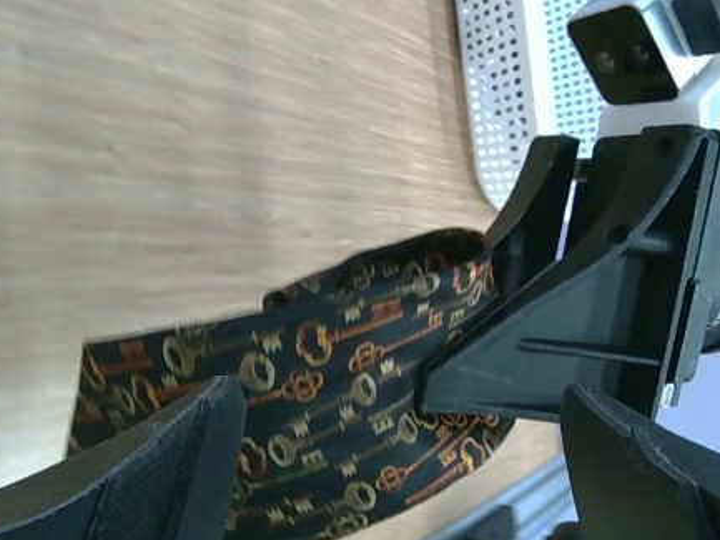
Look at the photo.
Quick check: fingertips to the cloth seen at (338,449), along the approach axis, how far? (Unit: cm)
Close to 1.2 cm.
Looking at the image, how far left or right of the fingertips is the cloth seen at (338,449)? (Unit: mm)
Estimate: 19 mm left.
